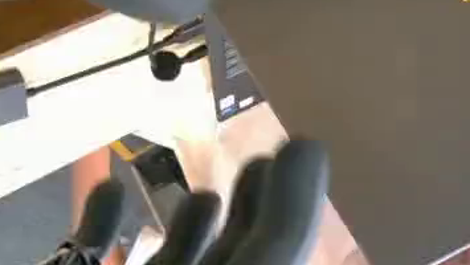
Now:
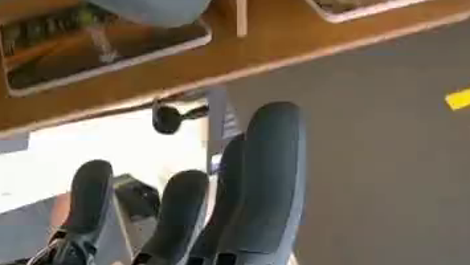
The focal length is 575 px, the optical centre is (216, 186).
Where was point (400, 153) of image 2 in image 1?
[413, 55]
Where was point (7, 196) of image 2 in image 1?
[17, 171]
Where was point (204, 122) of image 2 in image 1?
[205, 63]
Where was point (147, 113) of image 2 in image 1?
[144, 60]
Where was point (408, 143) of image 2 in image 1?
[420, 44]
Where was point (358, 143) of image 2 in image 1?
[366, 52]
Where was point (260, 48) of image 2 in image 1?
out of view
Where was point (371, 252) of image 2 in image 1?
[395, 162]
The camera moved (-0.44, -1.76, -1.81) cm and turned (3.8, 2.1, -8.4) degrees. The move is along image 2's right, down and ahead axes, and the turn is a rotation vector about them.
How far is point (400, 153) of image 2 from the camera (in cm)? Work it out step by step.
In image 1: (413, 55)
Lens distortion: small
With the camera's turn undone = (413, 55) rotated by (-3.8, -2.1, 8.4) degrees = (402, 124)
Disparity in y = 124 − 153 = -29 px
Pixels from centre = 124 − 186 = -62 px
Depth = (focal length × move down − pixels from centre × move ahead) / disparity = (575 × (-1.76) − (-62) × (-1.81)) / (-29) = (-1012 − 112.22) / (-29) = -1124.22 / (-29) = 38.8 cm
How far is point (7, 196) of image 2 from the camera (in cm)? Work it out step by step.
In image 1: (17, 171)
Lens distortion: small
With the camera's turn undone = (17, 171) rotated by (-3.8, -2.1, 8.4) degrees = (-5, 178)
Disparity in y = 178 − 196 = -18 px
Pixels from centre = 178 − 186 = -8 px
Depth = (focal length × move down − pixels from centre × move ahead) / disparity = (575 × (-1.76) − (-8) × (-1.81)) / (-18) = (-1012 − 14.48) / (-18) = -1026.48 / (-18) = 57.0 cm
